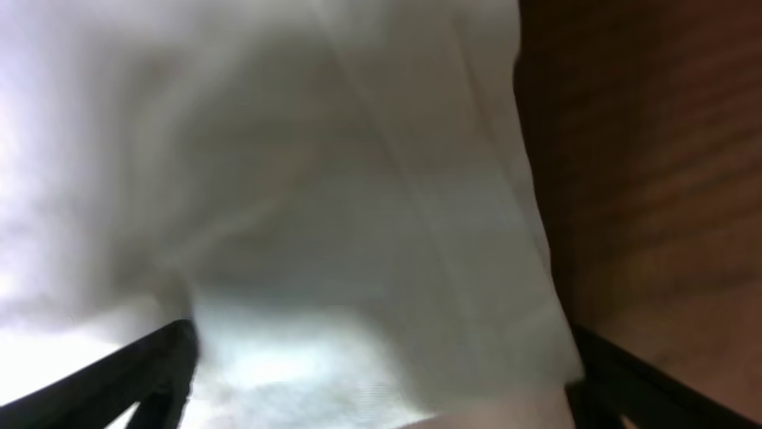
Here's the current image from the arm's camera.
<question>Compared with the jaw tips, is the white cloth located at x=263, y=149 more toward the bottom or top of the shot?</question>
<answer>Top</answer>
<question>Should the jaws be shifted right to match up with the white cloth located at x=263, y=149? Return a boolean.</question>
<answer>False</answer>
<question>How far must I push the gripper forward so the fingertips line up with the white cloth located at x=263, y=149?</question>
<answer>10 millimeters</answer>
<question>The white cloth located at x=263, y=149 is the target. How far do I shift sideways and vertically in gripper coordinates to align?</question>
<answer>Left: 25 millimeters, up: 49 millimeters</answer>
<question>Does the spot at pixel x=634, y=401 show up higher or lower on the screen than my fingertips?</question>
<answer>Lower</answer>
